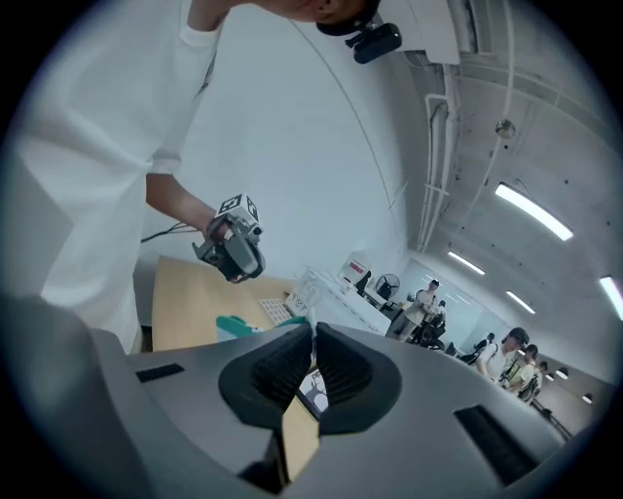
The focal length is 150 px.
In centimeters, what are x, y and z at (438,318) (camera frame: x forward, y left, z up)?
(324.1, -357.5, -193.4)

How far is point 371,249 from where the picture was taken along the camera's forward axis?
7.892 ft

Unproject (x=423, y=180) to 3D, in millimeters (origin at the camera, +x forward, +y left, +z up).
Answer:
(2806, -2605, 1651)

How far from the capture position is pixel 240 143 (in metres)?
0.588

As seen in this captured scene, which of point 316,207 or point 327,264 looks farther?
point 327,264

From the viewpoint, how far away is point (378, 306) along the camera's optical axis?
117.39 inches

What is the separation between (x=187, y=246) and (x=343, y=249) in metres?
1.518

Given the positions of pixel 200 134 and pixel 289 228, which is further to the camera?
pixel 289 228

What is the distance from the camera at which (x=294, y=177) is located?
0.886 meters

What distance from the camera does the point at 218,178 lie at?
607mm

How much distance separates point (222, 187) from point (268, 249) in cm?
51.1

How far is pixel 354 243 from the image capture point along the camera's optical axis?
1888mm

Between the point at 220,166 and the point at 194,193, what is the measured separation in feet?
0.596

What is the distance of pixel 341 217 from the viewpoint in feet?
4.676

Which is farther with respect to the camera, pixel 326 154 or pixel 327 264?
pixel 327 264

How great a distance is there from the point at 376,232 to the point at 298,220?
1.576m

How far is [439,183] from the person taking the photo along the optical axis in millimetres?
1738
